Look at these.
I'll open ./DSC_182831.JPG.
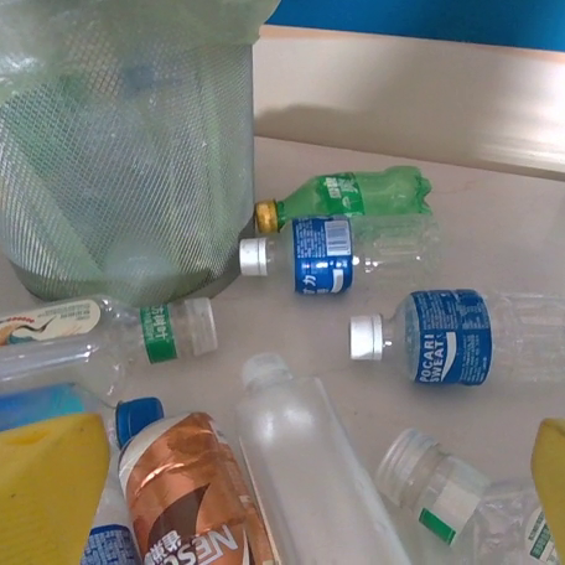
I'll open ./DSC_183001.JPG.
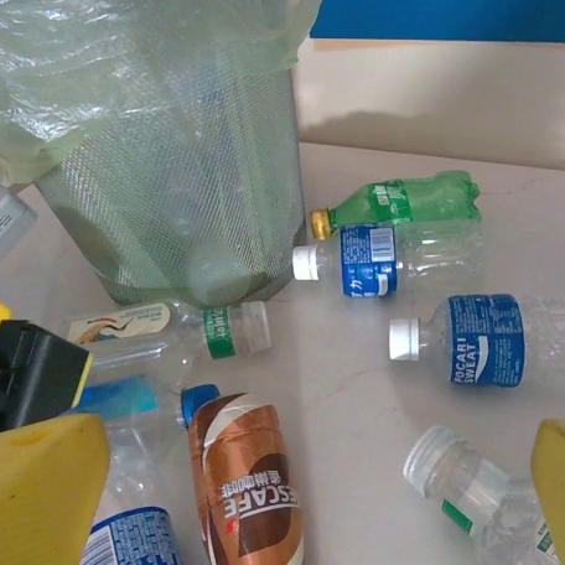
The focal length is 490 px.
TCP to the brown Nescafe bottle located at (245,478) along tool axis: 11.7 centimeters
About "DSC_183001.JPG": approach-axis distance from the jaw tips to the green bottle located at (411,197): 35.9 centimeters
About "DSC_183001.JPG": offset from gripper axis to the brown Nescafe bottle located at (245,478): 4.0 centimeters left, then 15.1 centimeters down
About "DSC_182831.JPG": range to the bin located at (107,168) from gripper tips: 25.3 centimeters
